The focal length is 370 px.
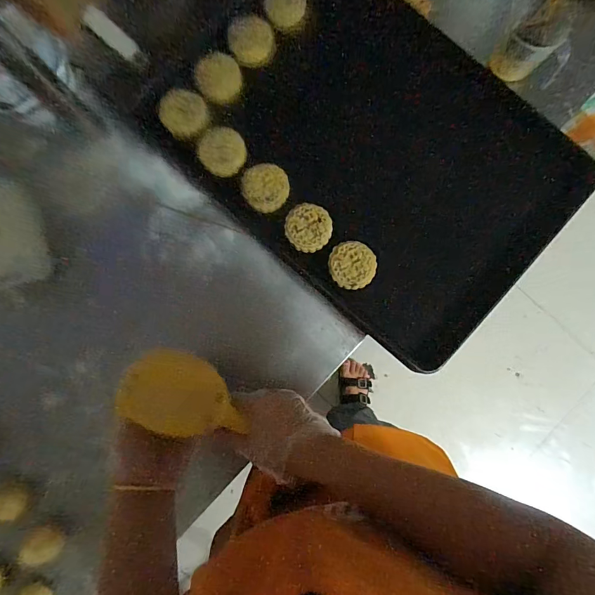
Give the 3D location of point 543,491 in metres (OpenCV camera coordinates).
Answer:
(0.944, 0.748, 1.336)

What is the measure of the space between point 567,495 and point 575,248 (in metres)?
1.306

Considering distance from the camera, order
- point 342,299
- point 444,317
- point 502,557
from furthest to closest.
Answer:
point 342,299, point 444,317, point 502,557

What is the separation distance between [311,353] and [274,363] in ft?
0.206

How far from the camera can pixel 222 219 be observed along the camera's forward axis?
611 millimetres

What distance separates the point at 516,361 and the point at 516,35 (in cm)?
115.3

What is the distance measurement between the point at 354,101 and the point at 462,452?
4.584 ft

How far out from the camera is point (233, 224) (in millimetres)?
610

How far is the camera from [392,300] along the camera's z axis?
1.864 ft

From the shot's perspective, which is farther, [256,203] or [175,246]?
[175,246]

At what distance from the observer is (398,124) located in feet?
1.901

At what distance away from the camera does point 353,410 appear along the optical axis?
1.269m

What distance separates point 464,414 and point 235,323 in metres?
1.239

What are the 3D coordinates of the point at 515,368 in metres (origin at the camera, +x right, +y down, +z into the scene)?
(0.837, 0.277, 1.382)

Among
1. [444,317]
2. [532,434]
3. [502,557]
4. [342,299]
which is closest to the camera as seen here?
[502,557]

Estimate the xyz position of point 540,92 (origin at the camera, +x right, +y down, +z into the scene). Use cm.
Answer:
(38.8, -32.3, 60.9)

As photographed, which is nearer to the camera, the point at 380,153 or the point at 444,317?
the point at 444,317

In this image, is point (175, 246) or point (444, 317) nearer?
point (444, 317)

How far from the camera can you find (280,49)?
584 millimetres

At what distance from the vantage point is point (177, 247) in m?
0.610

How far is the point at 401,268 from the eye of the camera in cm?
57.1

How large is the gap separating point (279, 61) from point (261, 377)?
18.76 inches

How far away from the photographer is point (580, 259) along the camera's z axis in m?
1.994
